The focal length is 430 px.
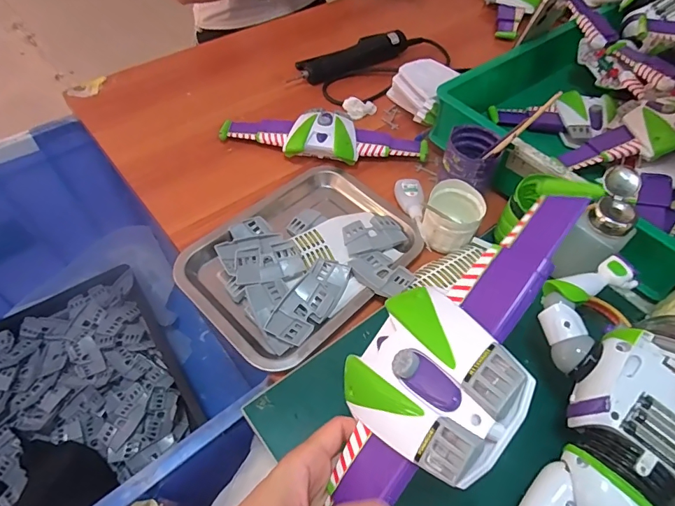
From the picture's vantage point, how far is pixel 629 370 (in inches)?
12.95

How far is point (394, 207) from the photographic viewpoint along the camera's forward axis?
1.828 ft

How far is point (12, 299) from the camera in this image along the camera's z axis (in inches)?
32.81

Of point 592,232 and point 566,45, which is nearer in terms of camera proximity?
point 592,232

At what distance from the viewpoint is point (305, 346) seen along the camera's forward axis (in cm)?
42.6

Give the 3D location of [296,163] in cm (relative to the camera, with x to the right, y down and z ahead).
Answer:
(-5.7, -12.5, 60.0)

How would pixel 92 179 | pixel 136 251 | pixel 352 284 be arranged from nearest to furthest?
pixel 352 284, pixel 92 179, pixel 136 251

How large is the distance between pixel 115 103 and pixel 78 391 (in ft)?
1.532

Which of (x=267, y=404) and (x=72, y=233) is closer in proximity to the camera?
(x=267, y=404)

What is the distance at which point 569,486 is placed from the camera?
0.320 metres

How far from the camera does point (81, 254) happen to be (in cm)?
85.1

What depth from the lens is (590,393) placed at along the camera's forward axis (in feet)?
1.117

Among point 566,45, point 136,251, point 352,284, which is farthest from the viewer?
point 136,251

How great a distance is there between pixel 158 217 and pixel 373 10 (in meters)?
0.671

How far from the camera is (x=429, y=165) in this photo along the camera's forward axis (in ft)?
1.992

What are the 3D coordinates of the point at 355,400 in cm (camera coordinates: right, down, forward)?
(1.1, 9.3, 27.3)

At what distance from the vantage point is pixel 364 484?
0.247 metres

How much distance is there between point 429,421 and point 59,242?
844mm

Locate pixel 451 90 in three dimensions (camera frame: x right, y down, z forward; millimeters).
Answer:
(148, -211, 560)

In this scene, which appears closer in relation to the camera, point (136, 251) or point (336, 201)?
point (336, 201)

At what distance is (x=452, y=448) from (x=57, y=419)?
0.717 metres

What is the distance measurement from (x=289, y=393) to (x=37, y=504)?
40.3 centimetres

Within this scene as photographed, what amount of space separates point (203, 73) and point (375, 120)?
1.023ft
